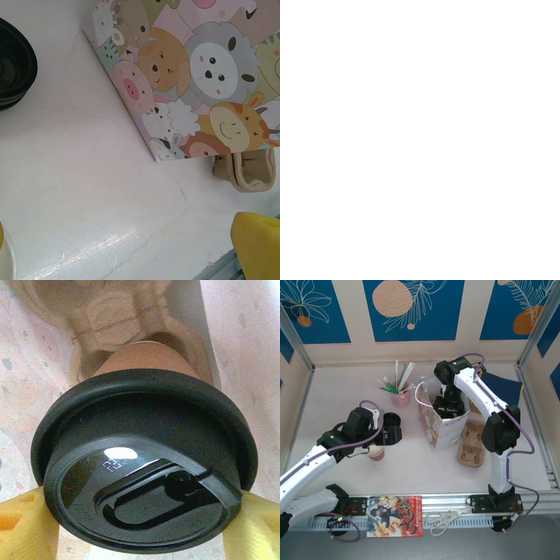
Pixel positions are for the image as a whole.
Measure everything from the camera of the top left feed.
In this image, the bag at (x=205, y=76) sits on the gripper's right.
To line up on the bag at (x=205, y=76), the camera view shows the gripper should go up.
For the fingertips to be even with the bag at (x=205, y=76), the arm must advance 13.1 centimeters.
